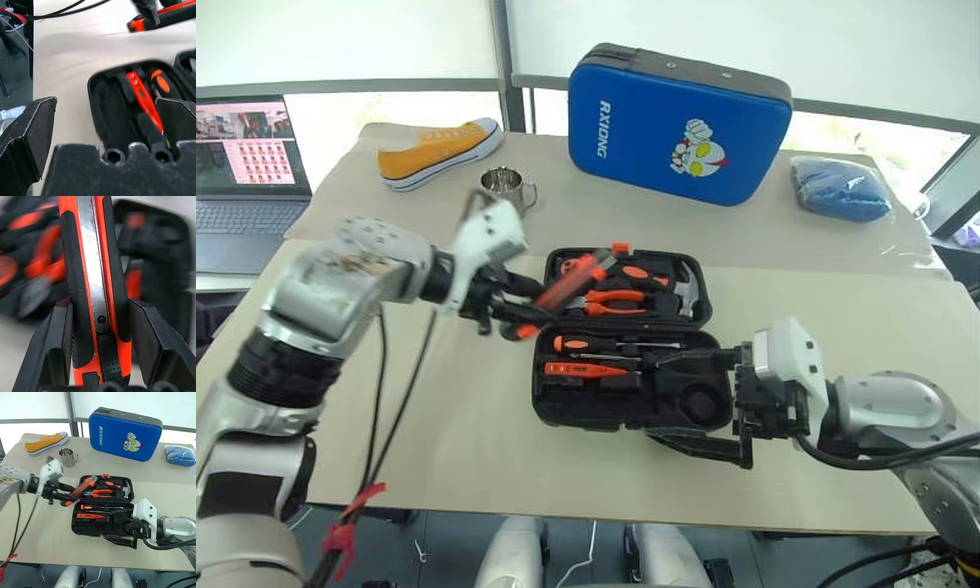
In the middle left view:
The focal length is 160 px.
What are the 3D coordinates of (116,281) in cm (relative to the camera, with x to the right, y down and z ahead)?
(1.1, -0.8, 10.1)

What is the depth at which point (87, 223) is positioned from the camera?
0.339 ft

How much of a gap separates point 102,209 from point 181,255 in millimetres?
190

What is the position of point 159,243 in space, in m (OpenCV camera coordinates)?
(0.093, -0.075, 0.248)

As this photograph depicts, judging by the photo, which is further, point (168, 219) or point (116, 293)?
point (168, 219)

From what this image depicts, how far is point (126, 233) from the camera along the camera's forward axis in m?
0.253

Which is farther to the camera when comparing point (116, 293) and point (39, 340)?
point (116, 293)

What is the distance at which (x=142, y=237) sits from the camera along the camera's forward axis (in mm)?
252

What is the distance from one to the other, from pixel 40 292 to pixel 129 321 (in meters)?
0.131

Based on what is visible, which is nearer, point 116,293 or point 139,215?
point 116,293

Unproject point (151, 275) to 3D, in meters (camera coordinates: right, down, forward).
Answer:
(0.071, -0.025, 0.221)

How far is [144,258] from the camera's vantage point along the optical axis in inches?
9.20

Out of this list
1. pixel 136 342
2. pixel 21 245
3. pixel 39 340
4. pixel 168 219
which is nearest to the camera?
pixel 39 340

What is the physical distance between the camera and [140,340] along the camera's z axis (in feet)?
0.255

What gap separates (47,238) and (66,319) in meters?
0.187

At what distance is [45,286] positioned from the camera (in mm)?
193

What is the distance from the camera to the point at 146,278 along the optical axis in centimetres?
21.9

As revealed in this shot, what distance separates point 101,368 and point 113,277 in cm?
5.5

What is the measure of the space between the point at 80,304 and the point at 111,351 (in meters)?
0.033

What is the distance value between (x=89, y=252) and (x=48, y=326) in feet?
0.184

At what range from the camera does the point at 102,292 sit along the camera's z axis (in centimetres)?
10.0

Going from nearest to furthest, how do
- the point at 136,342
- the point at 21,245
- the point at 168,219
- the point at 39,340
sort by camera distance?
the point at 39,340 < the point at 136,342 < the point at 21,245 < the point at 168,219

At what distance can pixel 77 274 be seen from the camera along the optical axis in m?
0.096
